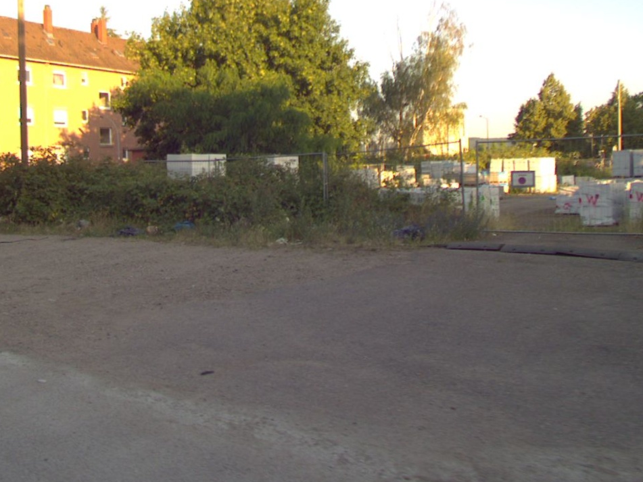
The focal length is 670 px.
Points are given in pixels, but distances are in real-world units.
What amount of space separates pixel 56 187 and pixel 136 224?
4.94 m

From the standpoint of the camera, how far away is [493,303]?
7.48 metres

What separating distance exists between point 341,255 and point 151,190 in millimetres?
6860

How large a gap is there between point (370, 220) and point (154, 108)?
531 inches

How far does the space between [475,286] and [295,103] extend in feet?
72.8

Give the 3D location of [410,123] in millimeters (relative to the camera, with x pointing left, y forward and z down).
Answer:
(-6127, 48300, -8051)

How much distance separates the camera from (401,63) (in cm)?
4855

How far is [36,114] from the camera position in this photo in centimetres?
4500

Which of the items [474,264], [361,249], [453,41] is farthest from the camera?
[453,41]

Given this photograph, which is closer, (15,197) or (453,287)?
(453,287)

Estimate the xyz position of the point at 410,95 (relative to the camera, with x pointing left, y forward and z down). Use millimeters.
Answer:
(-6070, 47830, -9902)

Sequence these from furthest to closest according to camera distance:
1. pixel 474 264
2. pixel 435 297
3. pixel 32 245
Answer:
pixel 32 245 > pixel 474 264 > pixel 435 297

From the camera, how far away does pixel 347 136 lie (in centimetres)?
3151

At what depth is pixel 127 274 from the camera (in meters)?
9.33

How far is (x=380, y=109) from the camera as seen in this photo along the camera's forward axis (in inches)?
1980

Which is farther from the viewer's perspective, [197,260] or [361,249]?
[361,249]

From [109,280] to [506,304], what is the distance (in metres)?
5.07

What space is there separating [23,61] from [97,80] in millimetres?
6590

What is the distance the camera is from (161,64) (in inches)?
1112

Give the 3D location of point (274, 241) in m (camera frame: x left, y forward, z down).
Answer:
(0.88, 12.55, 0.02)

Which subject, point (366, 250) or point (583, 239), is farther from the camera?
point (583, 239)

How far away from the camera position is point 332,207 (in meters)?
14.3

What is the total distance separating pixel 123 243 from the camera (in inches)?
510
